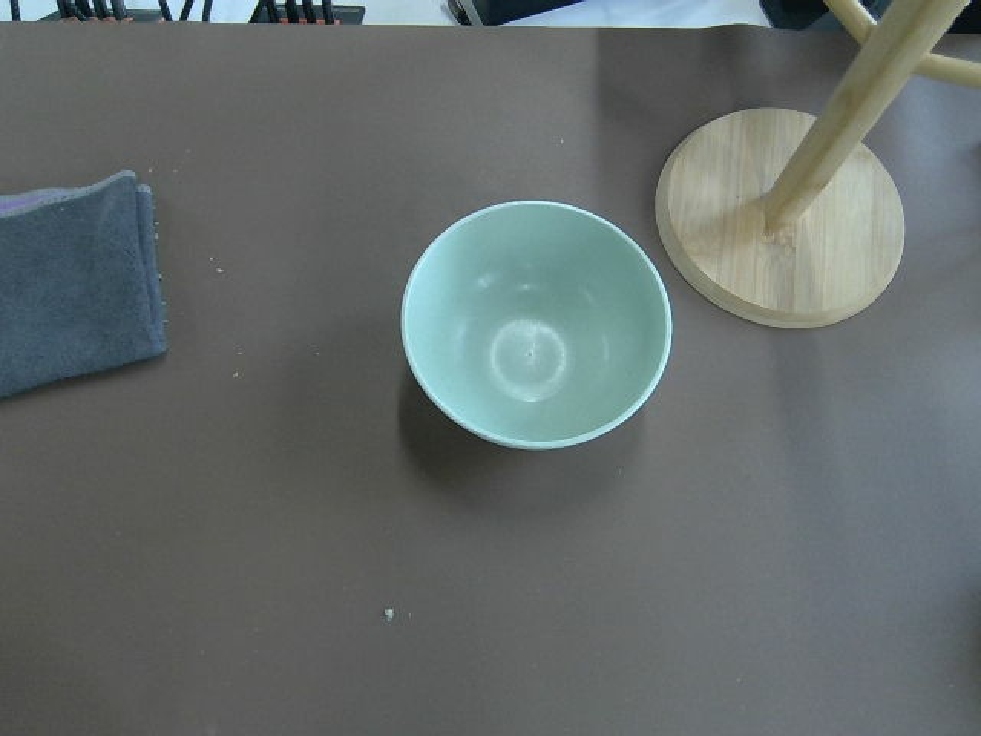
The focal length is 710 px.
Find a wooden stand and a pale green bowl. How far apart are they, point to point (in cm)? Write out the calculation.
Wooden stand: pixel (782, 213), depth ≈ 41.2 cm
Pale green bowl: pixel (537, 310), depth ≈ 39.8 cm
Gap in the image plane ≈ 15.4 cm
Depth gap = 41.2 - 39.8 = 1.4 cm
Total distance = √(gap in the image plane² + depth gap²) = √(15.4² + 1.4²) = 15.5 cm
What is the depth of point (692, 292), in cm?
42.1
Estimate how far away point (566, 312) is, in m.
0.40
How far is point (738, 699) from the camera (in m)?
0.34
